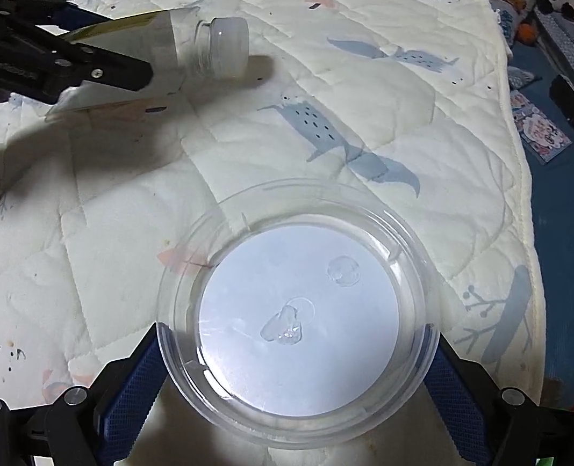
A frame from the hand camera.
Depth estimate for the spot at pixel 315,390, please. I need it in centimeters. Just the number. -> 10.2
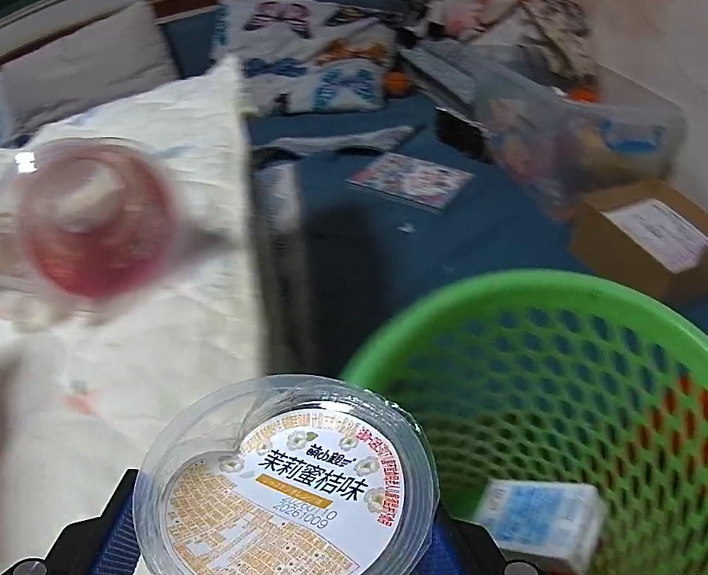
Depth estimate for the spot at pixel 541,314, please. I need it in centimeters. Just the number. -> 29.2
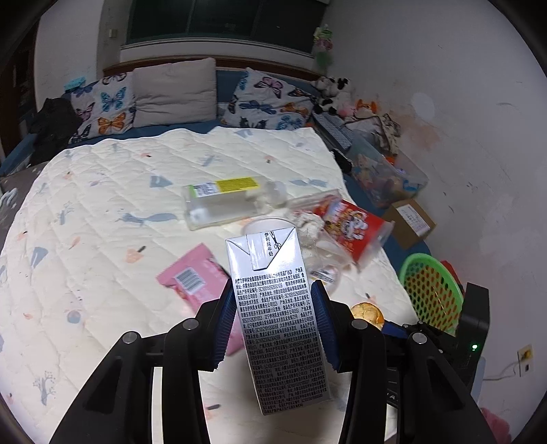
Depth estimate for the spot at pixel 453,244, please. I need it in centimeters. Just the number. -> 76.6
